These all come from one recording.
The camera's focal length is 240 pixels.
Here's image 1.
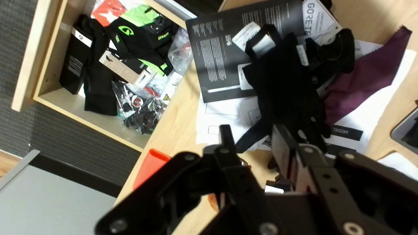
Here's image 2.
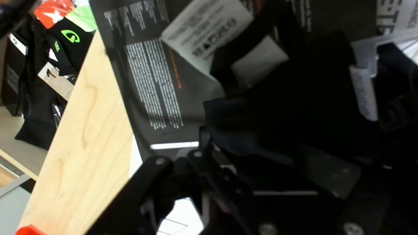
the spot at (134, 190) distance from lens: 10 centimeters
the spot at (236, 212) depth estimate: 8 centimeters
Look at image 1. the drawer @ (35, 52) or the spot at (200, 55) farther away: the drawer @ (35, 52)
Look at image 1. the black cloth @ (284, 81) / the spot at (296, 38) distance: 6 centimeters
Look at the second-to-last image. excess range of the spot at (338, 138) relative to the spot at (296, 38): 13 centimeters
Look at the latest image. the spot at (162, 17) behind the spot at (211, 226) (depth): 6 centimeters
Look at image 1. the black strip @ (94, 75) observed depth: 58 centimeters
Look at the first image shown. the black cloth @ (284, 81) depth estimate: 32 centimeters
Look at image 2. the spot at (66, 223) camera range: 24 centimeters
